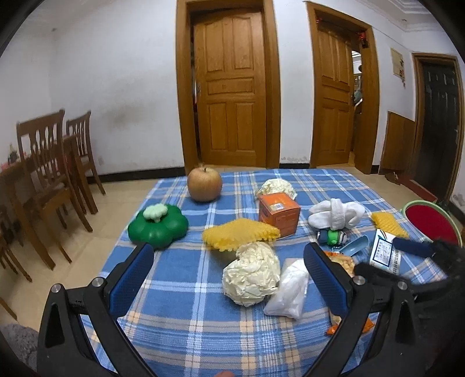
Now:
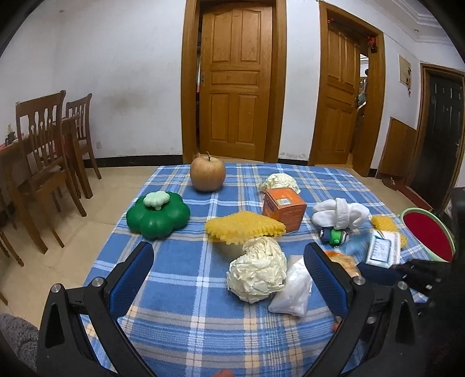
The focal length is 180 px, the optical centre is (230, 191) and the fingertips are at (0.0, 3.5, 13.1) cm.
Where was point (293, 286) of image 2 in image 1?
[286, 289]
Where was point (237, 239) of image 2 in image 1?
[230, 245]
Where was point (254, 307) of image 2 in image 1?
[250, 310]
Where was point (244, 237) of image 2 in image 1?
[238, 243]
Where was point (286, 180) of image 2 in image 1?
[281, 185]
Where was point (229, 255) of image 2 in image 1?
[226, 262]
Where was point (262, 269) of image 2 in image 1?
[252, 273]
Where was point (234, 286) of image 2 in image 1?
[227, 291]
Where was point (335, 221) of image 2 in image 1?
[331, 221]
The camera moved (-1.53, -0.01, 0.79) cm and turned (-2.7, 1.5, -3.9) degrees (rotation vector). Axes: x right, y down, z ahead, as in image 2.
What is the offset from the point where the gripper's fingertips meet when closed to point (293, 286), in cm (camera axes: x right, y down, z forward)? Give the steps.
Match in image 1: (286, 289)
Lens distortion: too large to triangulate
Depth ≈ 14.0 cm
Right of the camera ≈ 5.7 cm
Down from the camera ≈ 8.7 cm
From the fingertips = (right, down, depth) - fingertips = (5.7, 8.7, 14.0) - (0.0, 3.5, 13.1) = (5.7, 5.2, 0.9) cm
Would the fingertips close on that exact spot? no
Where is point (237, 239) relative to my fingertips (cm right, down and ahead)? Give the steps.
Match in image 1: (230, 245)
Lens distortion: small
Without the rotation = (230, 245) rotated by (2.7, -1.5, 3.9) degrees = (222, 236)
Shift in x = 222 - 237 = -15 px
Pixels from centre = 222 - 230 = -8 px
Depth = (focal length × move right - pixels from centre × move ahead) / shift = (180 × (-1.53) - (-8) × 0.79) / (-15) = (-275.4 - (-6.32)) / (-15) = -269.08 / (-15) = 17.9 cm
Right of the camera = (x - centre x) × depth / focal length = (237 - 230) × 17.9 / 180 = 0.7 cm
Down from the camera = (y - centre y) × depth / focal length = (239 - 191) × 17.9 / 180 = 4.8 cm
From the fingertips = (right, down, depth) - fingertips = (0.7, 4.8, 17.9) - (0.0, 3.5, 13.1) = (0.7, 1.3, 4.8) cm
Would the fingertips close on that exact spot? no
